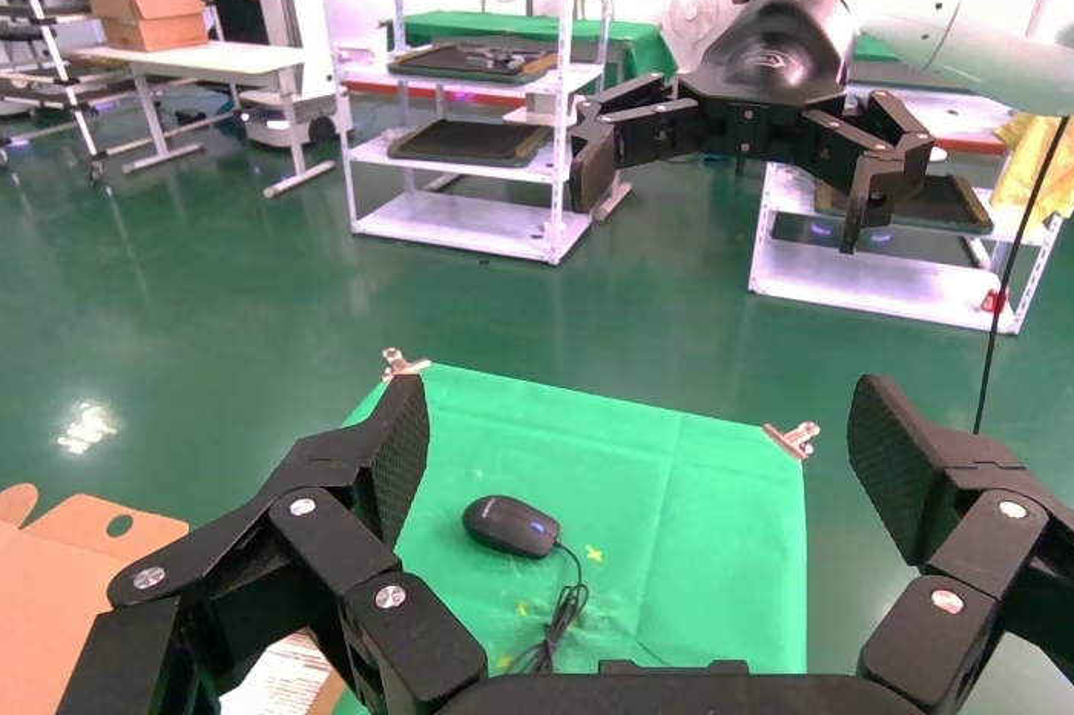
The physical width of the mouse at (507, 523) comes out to 5.2cm.
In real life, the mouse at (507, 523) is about 9.8cm long.
